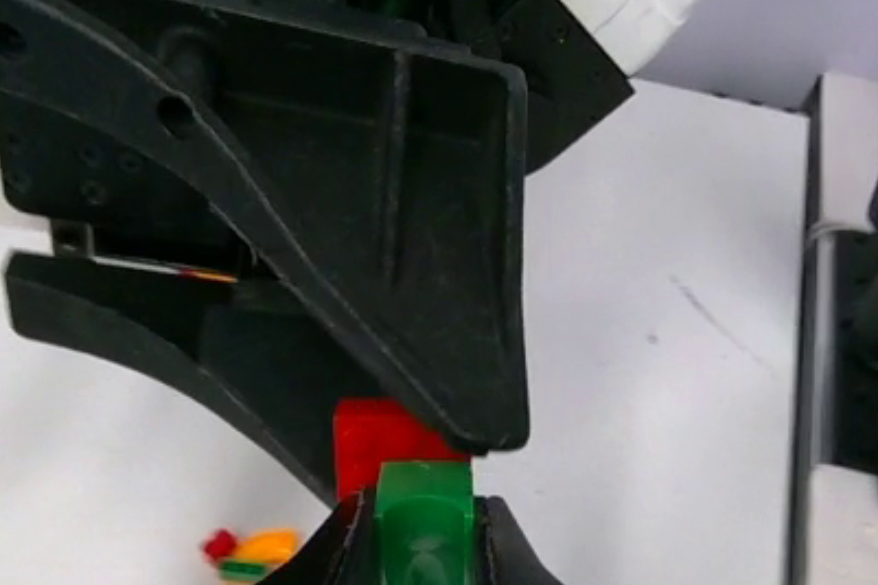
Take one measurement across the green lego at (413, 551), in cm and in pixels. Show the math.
Physical size ~ 1.2 cm
Endpoints: (380, 553), (474, 550)
Size in pixels = sqrt((474 - 380)**2 + (553 - 550)**2) = 94 px
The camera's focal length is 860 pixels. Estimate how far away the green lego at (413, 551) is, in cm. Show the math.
Depth = focal length * physical size / size in pixels = 860 * 1.2 / 94 = 11.0 cm
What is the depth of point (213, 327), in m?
0.192
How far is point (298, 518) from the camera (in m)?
0.461
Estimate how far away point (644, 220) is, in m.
0.611
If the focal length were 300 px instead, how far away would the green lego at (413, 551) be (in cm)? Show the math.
Depth = focal length * physical size / size in pixels = 300 * 1.2 / 94 = 3.8 cm
